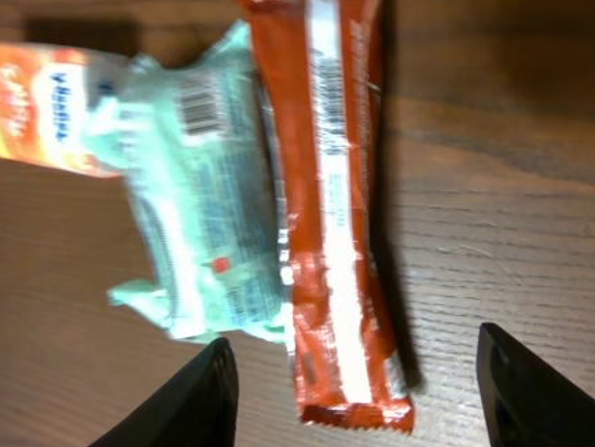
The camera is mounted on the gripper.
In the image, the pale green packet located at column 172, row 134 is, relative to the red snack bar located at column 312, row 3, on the left.
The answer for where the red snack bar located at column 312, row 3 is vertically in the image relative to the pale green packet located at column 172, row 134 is up.
